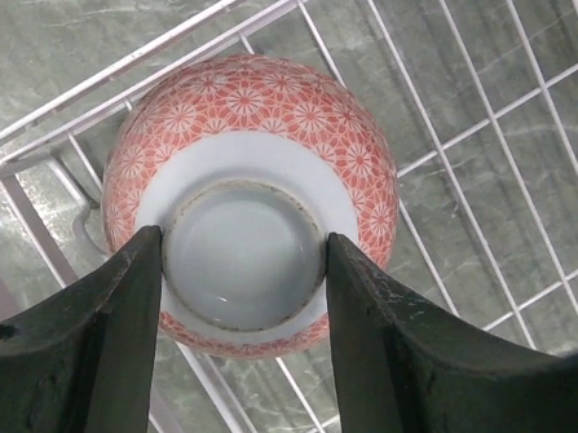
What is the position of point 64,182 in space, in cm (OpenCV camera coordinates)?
(-10.8, -1.6, 23.5)

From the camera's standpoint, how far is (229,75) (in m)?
0.151

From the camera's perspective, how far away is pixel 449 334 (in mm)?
88

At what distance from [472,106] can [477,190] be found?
0.044 meters

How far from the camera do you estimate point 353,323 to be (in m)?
0.117

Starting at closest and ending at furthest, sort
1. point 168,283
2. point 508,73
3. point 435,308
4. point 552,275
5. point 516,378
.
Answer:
point 516,378
point 435,308
point 168,283
point 508,73
point 552,275

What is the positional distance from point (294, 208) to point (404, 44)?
0.478 ft

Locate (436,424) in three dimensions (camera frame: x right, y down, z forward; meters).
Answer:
(0.019, 0.027, 0.068)

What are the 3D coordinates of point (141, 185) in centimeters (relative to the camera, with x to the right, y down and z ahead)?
(-4.4, -0.9, 14.8)

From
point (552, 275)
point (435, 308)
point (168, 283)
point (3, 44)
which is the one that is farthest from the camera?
point (552, 275)

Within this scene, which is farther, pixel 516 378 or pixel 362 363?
pixel 362 363

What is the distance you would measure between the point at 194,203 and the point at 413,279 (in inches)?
6.75

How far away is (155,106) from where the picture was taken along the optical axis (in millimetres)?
152

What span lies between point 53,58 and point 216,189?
138mm

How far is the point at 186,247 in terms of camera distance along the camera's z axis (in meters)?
0.140

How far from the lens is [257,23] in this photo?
232 millimetres

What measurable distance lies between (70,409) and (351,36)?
213mm

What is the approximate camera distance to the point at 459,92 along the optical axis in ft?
0.848

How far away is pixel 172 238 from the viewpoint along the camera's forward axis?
139 mm

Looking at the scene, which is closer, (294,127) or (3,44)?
(294,127)

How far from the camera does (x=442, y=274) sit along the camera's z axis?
0.280 m

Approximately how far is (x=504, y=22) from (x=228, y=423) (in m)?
0.252

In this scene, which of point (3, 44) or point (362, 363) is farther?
point (3, 44)
